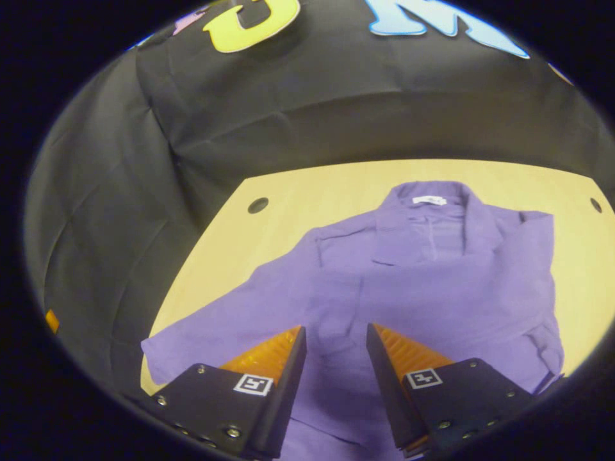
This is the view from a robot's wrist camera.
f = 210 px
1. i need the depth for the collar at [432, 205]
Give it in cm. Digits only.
26.9
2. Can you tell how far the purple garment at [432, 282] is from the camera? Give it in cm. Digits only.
18.2
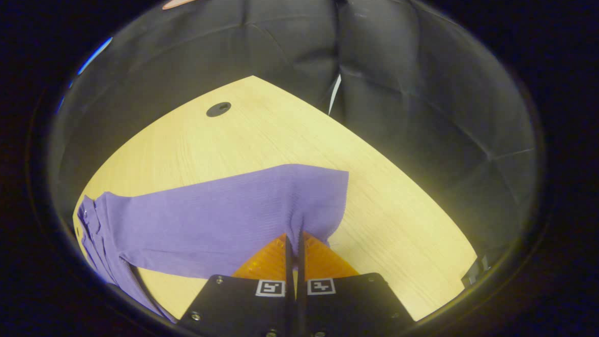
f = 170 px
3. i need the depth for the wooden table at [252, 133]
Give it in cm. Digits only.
20.6
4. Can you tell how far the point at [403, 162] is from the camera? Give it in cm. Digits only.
47.2
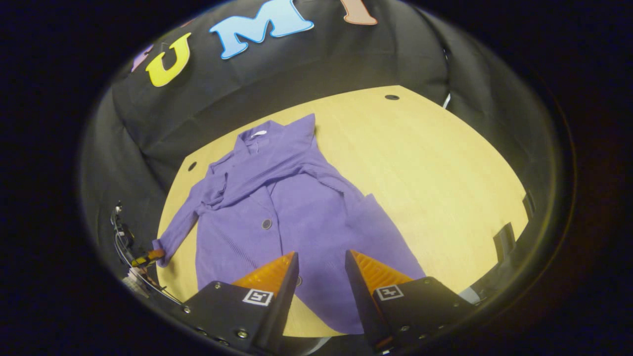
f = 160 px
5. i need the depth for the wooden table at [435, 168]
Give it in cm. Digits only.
23.7
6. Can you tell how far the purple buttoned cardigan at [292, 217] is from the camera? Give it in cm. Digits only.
24.6
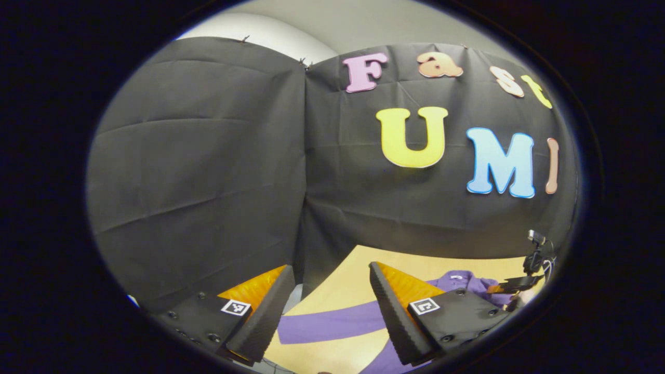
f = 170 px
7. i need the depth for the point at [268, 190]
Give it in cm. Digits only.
94.0
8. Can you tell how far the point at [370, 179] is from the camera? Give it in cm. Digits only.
88.0
